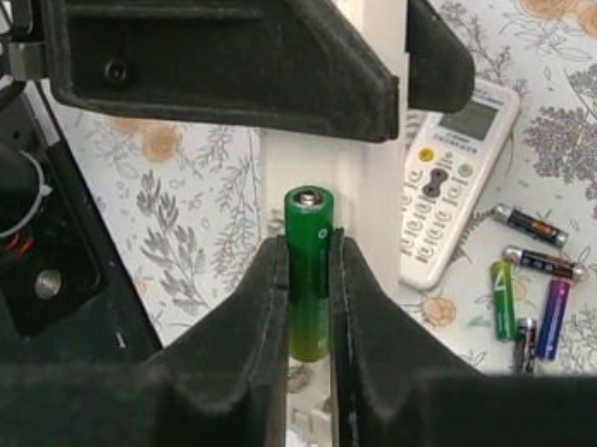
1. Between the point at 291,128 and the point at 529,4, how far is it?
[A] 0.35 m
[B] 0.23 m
A
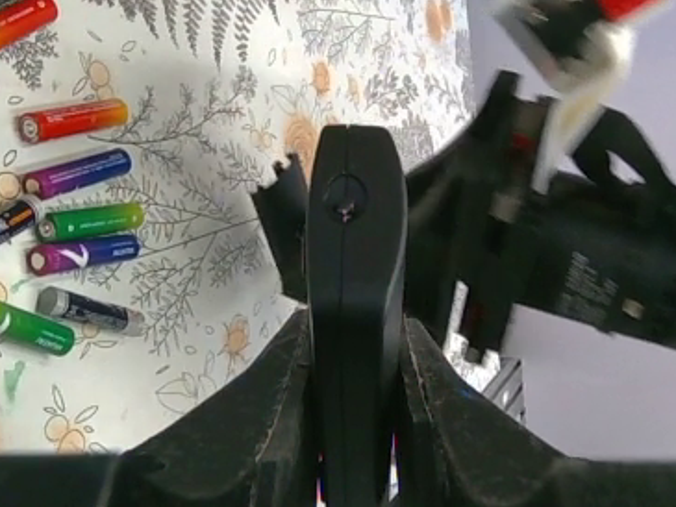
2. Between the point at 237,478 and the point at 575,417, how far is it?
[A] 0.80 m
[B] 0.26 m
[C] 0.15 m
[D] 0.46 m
A
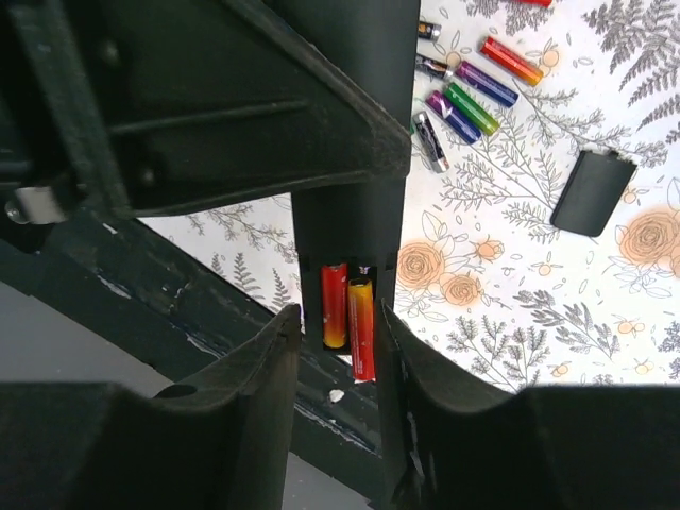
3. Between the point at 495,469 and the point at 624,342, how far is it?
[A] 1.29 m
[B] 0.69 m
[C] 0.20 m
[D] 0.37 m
D
